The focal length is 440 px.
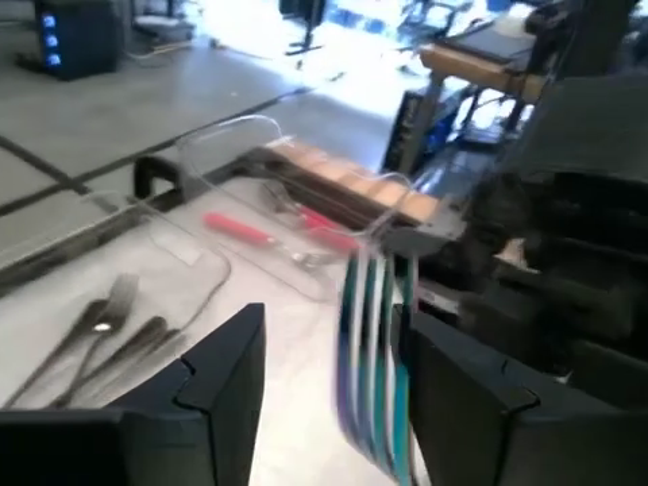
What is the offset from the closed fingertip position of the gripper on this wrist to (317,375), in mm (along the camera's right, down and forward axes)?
(-8, 115, 334)

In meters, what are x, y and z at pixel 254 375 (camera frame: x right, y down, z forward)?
(-0.014, 0.027, 0.087)

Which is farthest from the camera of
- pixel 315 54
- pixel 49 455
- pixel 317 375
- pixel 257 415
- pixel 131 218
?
pixel 315 54

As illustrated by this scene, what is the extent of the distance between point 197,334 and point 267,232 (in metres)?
0.218

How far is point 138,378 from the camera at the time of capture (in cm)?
40.5

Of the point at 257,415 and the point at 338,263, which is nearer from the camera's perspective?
the point at 257,415

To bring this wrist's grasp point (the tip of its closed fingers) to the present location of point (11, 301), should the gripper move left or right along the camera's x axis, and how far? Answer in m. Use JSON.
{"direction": "left", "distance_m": 0.342}

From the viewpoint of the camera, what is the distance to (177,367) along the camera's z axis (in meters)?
0.069

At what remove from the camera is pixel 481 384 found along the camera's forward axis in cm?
6.8

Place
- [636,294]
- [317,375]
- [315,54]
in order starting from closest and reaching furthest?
[636,294] → [317,375] → [315,54]

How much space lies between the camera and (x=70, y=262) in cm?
51.3

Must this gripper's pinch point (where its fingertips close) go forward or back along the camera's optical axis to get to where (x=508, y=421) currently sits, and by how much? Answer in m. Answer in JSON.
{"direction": "back", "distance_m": 0.049}

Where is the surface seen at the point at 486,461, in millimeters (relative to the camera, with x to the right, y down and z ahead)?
(24, 32, 66)

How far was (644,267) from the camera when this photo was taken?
0.140m

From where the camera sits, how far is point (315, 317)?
51.4 cm

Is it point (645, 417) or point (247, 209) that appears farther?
point (247, 209)

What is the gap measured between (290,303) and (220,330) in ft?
1.461

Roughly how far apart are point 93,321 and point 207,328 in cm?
12.1

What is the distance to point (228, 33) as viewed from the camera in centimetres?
407.1

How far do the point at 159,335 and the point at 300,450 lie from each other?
188 millimetres

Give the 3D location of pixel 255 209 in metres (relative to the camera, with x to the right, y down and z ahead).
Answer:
(-0.109, -0.052, 0.687)

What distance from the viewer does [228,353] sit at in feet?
0.250

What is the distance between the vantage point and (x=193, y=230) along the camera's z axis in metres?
0.616

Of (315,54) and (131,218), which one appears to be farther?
(315,54)

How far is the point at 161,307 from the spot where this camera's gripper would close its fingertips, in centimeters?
42.3

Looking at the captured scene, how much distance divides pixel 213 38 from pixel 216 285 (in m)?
4.211
